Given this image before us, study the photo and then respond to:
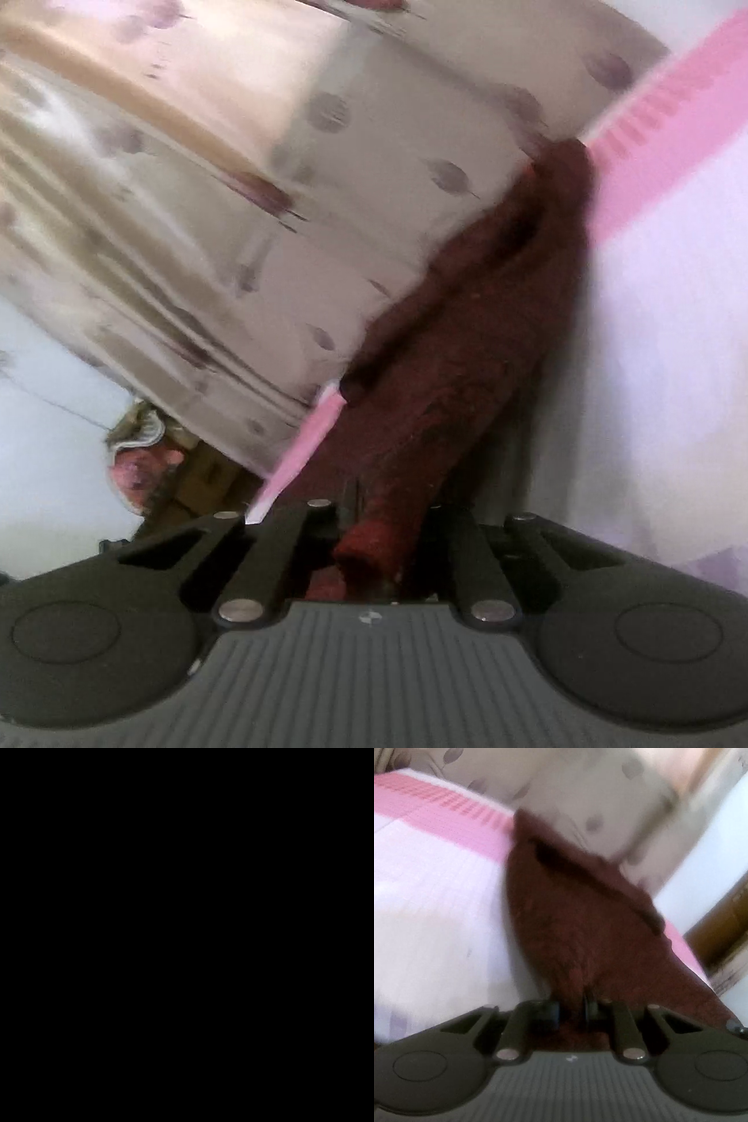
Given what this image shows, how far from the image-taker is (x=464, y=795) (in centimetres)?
43.0

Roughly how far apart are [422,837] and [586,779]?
1.678 ft

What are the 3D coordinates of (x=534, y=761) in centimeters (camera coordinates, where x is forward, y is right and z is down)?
(45.5, -8.2, -49.2)

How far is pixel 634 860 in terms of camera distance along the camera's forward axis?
696 mm

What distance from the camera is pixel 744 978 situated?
126.0 centimetres

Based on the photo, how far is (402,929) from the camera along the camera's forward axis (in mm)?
140

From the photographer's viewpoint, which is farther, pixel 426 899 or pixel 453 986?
pixel 426 899

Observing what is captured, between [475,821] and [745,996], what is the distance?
2.030m

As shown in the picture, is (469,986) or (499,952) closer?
(469,986)

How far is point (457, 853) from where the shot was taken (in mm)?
253

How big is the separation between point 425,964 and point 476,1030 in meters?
0.101

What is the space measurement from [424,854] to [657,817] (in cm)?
70.8

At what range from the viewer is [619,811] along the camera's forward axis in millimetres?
600

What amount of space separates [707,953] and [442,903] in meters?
1.575

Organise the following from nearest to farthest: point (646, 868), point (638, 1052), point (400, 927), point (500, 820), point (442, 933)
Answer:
point (638, 1052) < point (400, 927) < point (442, 933) < point (500, 820) < point (646, 868)

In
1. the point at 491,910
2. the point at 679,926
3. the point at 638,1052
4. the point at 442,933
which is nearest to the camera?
the point at 638,1052

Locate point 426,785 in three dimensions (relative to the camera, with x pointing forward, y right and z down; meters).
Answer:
(0.350, -0.335, -0.365)

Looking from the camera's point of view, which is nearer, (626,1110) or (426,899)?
(626,1110)

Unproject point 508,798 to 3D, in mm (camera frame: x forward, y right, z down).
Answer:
(526, -160, -400)

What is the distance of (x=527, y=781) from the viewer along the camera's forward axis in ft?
1.635

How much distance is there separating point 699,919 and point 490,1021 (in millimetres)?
1228

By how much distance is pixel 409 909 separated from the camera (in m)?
0.155

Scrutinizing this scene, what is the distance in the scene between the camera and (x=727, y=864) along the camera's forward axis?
765 mm
